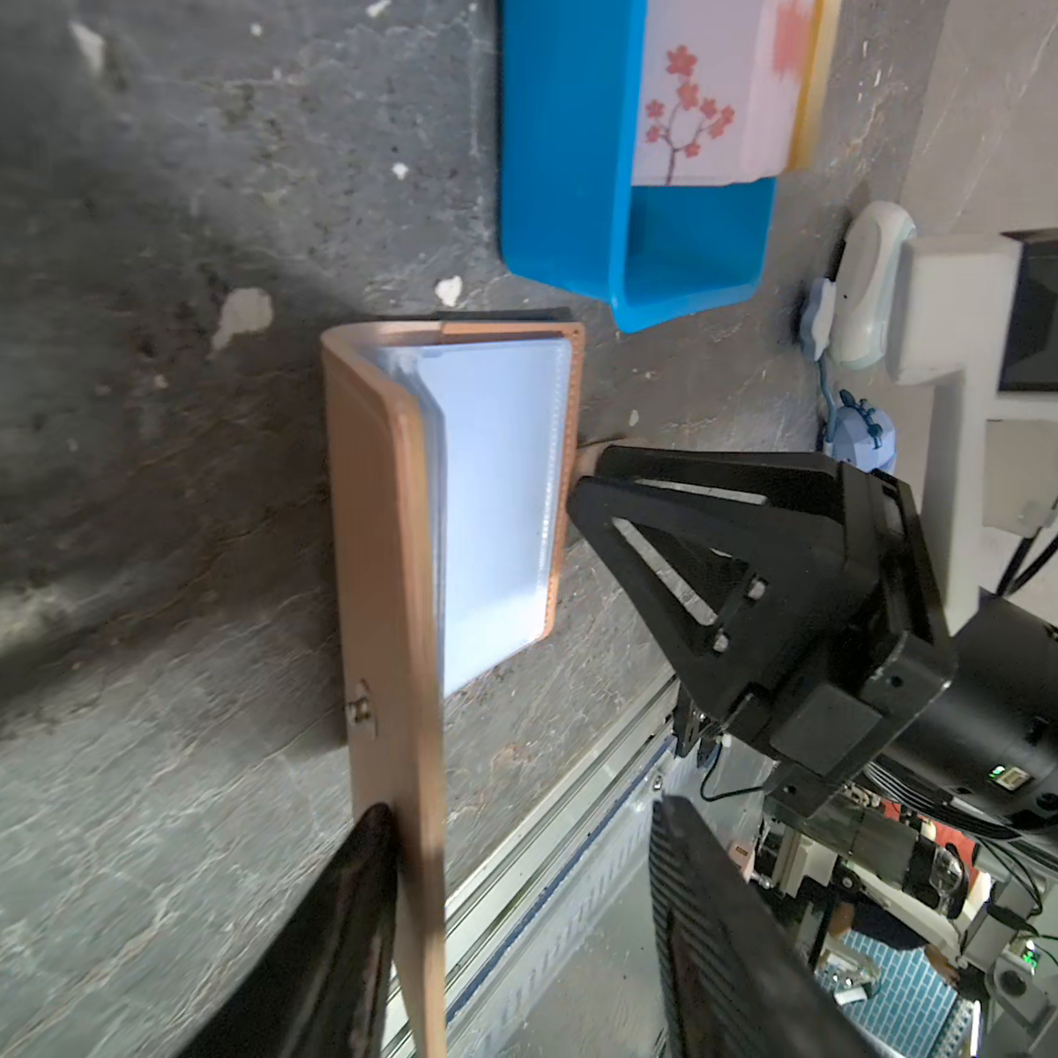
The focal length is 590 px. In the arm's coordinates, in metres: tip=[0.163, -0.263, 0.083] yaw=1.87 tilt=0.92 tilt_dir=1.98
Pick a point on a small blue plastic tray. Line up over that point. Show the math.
Small blue plastic tray: pixel (575, 248)
Spot straight below the gripper: (288, 673)
Offset right in the picture ~ 0.062 m
Offset up in the picture ~ 0.082 m
Picture right, in the arm's axes = (cos(yaw), sin(yaw)) = (cos(1.87), sin(1.87)) = (-0.295, 0.956)
Picture up, in the arm's axes = (-sin(yaw), cos(yaw)) = (-0.956, -0.295)
Move = offset right * picture right + offset up * picture up = 0.062 * (-0.295, 0.956) + 0.082 * (-0.956, -0.295) = (-0.097, 0.035) m
Goal = tip + move = (0.163, -0.263) + (-0.097, 0.035) = (0.066, -0.228) m
Distance to move = sqrt((-0.097)**2 + 0.035**2) = 0.103 m
Already lined up (within 0.02 m)? 0.103 >= 0.02, so no
